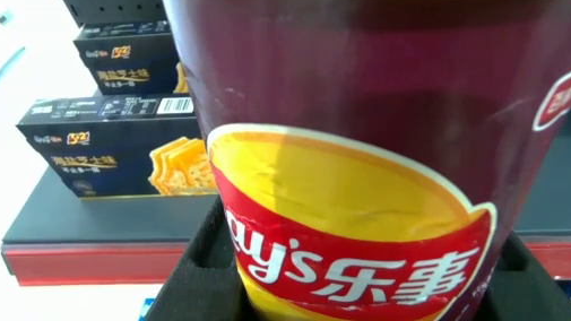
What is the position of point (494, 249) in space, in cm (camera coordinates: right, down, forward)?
(3.6, 1.5, 6.1)

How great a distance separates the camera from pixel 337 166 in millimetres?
49

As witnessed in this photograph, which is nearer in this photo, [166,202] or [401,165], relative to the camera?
[401,165]

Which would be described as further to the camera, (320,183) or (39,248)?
(39,248)

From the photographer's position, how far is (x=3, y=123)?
1793 mm

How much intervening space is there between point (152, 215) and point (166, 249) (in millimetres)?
41

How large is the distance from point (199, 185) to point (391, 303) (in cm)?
32.8

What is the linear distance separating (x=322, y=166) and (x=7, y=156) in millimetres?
2032

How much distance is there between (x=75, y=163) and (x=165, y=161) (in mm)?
84

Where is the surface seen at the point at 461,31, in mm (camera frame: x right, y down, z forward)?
(18, -13, 38)

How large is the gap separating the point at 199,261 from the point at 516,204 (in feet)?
0.22

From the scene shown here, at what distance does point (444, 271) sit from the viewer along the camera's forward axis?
2.30 inches

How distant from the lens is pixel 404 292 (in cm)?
6.0

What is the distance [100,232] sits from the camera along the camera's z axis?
0.37 meters

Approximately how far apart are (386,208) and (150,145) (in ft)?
1.02

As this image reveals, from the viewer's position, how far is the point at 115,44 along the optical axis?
0.41 m

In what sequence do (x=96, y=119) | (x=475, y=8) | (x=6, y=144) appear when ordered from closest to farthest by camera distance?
(x=475, y=8), (x=96, y=119), (x=6, y=144)

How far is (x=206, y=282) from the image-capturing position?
0.269 feet

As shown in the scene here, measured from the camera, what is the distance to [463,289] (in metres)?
0.06

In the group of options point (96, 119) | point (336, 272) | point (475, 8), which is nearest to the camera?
point (475, 8)

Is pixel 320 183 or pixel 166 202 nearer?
pixel 320 183

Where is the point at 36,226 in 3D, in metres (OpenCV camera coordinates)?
(-0.242, 0.065, 0.377)

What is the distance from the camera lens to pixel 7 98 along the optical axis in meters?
1.88
